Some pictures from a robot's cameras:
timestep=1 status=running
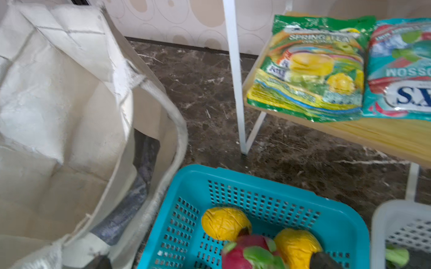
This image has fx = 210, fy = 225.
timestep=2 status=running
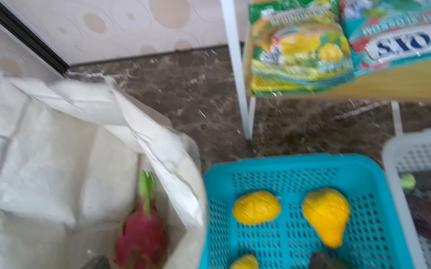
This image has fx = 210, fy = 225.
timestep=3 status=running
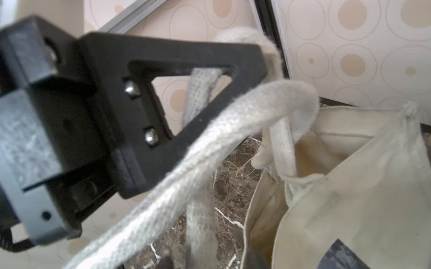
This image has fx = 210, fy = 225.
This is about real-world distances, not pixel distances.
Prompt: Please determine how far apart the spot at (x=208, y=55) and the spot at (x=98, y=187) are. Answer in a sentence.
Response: The 3D distance between the spot at (x=208, y=55) and the spot at (x=98, y=187) comes to 7.3 centimetres.

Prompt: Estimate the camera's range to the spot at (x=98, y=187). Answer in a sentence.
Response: The camera is separated from the spot at (x=98, y=187) by 8.4 centimetres.

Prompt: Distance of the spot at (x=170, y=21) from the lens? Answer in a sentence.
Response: The spot at (x=170, y=21) has a depth from the camera of 48.2 centimetres.

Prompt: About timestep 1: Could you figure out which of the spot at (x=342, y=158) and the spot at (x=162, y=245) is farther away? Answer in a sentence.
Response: Of the spot at (x=342, y=158) and the spot at (x=162, y=245), the more remote from the camera is the spot at (x=342, y=158).

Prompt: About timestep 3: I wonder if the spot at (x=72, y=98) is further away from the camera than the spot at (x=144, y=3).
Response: No.

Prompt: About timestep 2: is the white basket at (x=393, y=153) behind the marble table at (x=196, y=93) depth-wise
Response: No.

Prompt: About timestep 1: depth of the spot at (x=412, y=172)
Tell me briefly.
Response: The camera depth at the spot at (x=412, y=172) is 36.6 centimetres.

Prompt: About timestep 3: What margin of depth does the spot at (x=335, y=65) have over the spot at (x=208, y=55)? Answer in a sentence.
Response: The depth gap between the spot at (x=208, y=55) and the farther spot at (x=335, y=65) is 45.0 centimetres.

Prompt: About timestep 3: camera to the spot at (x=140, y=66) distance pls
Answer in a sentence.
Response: The camera is separated from the spot at (x=140, y=66) by 9.2 centimetres.

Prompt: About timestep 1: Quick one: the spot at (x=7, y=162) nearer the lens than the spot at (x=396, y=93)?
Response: No.

